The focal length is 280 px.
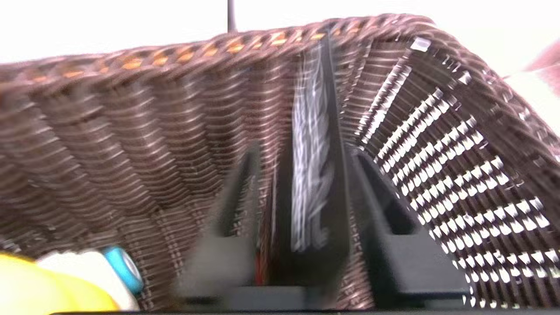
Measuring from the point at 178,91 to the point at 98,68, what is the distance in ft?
0.099

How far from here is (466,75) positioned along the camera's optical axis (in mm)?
145

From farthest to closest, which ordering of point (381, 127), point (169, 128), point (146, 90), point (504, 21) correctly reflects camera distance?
1. point (504, 21)
2. point (381, 127)
3. point (169, 128)
4. point (146, 90)

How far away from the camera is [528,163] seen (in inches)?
5.10

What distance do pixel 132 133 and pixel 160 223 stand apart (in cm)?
7.2

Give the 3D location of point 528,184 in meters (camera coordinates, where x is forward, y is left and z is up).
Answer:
(0.131, -0.117, -0.012)

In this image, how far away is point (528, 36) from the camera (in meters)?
0.262

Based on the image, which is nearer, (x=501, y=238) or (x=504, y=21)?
(x=501, y=238)

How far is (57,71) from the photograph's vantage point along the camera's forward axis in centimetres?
10.2

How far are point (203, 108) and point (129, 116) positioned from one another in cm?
3.3

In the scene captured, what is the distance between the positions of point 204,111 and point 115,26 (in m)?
0.049

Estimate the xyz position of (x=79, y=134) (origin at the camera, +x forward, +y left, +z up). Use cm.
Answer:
(11.8, 8.5, 1.1)

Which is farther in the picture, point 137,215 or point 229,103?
point 137,215

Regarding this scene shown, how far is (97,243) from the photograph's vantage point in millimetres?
166

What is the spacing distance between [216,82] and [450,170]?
0.137m

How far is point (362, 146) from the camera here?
0.211 meters

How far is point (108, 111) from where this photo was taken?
11.6cm

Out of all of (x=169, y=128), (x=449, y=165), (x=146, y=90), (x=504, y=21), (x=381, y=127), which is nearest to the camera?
(x=146, y=90)

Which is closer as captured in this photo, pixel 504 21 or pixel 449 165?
pixel 449 165

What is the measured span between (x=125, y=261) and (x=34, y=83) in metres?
0.094

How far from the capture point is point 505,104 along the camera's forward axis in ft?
0.443

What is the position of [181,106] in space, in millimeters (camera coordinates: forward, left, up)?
(130, 45, 24)

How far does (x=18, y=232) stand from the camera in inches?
5.79
